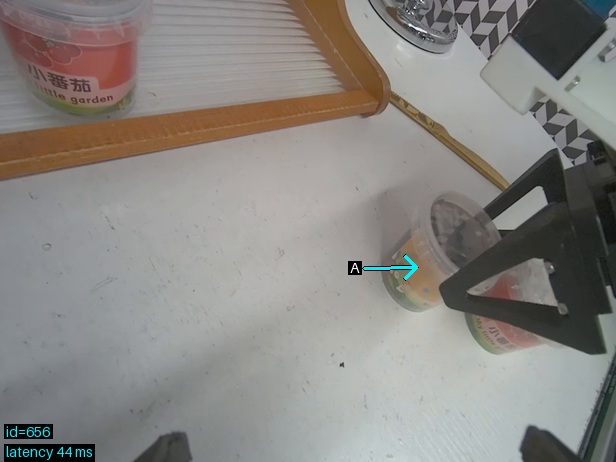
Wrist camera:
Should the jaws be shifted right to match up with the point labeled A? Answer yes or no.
yes
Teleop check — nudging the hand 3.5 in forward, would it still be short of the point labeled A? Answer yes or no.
yes
